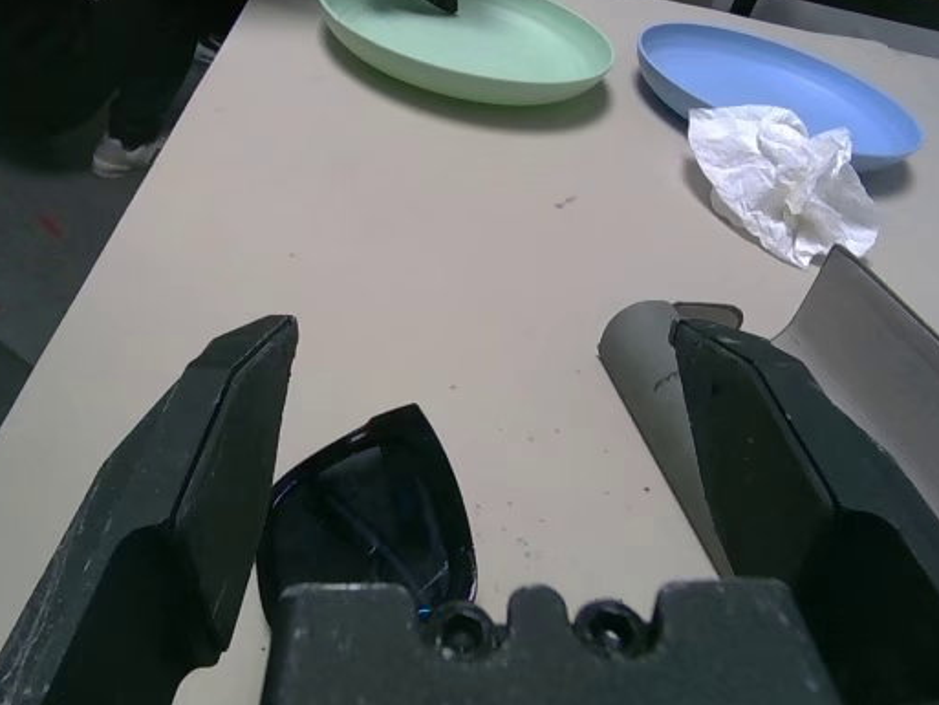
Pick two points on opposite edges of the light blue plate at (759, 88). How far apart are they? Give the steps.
True size ~ 18.2 cm
Edges: (640, 51), (921, 139)
Size in pixels = sqrt((921 - 640)**2 + (139 - 51)**2) = 294 px
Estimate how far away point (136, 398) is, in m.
0.21
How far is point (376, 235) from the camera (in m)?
0.30
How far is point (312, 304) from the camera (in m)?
0.26
